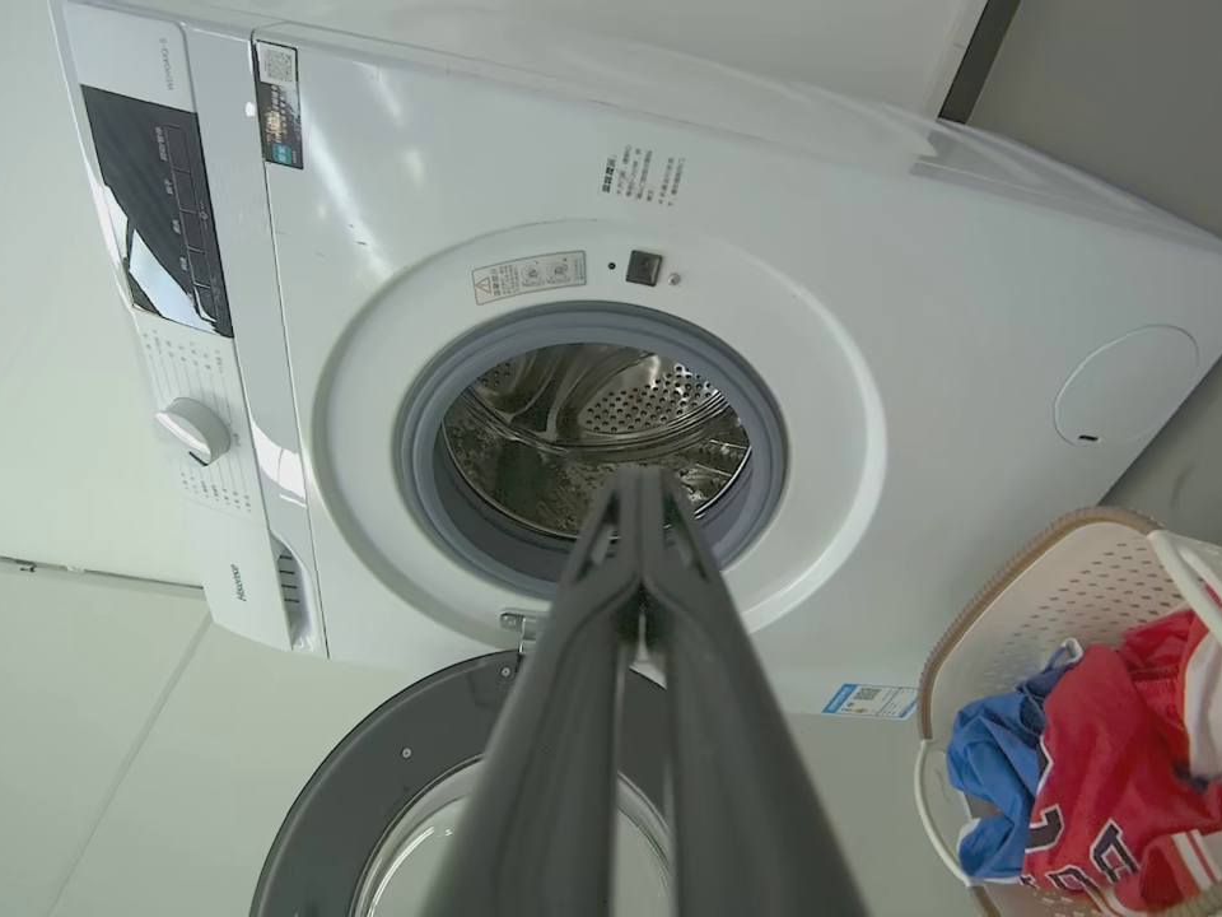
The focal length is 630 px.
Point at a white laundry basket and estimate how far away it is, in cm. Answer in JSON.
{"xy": [1104, 575], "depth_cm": 49.0}
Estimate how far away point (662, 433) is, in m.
0.97
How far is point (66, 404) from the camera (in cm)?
118.0
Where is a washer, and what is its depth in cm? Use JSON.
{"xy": [521, 252], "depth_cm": 42.9}
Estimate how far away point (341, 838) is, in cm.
55.2
